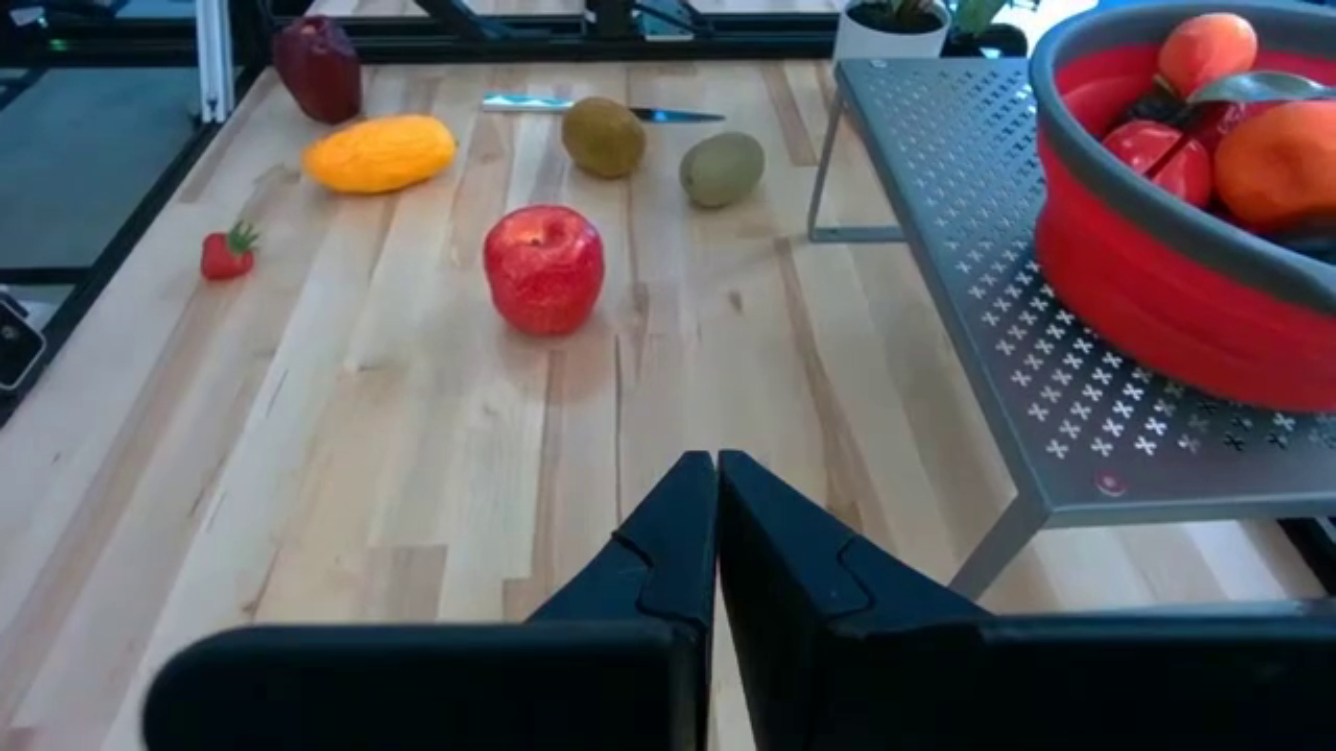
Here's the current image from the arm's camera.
Tell me how wide the red apple @ (x=545, y=243) is. In cm, please. Round it. Say it as you would aloud.
Seven centimetres.

For this image, determine the depth of the red apple @ (x=545, y=243). In cm, please. Round it. Say it as you would aloud.
Forty-one centimetres.

Which one is deeper in the image, the grey perforated rack or the knife?
The knife.

I'd like the distance from the camera to the strawberry. In cm, please. Round it. Say it as you would aloud.
Forty-eight centimetres.

